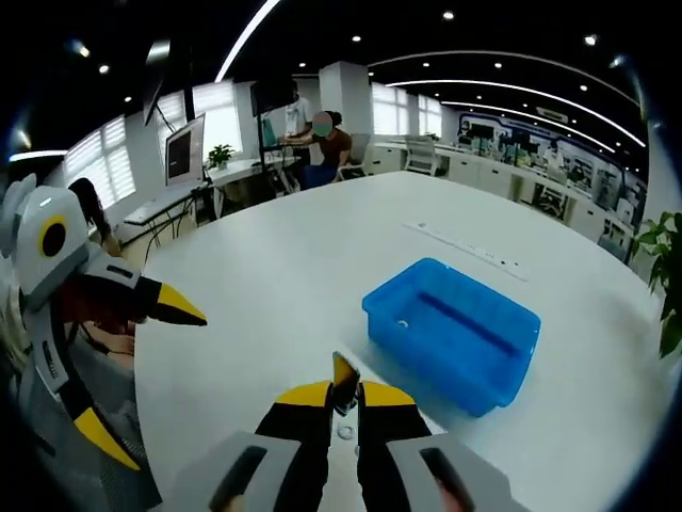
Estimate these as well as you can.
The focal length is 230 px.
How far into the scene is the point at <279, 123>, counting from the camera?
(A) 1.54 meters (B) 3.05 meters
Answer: (B)
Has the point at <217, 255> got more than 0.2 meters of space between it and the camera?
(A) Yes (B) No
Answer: (A)
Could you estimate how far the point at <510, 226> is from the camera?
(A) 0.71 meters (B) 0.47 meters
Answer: (B)
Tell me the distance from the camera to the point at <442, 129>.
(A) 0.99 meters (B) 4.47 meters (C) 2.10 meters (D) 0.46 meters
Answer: (B)
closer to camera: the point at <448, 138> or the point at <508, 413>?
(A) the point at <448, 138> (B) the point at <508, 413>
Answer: (B)
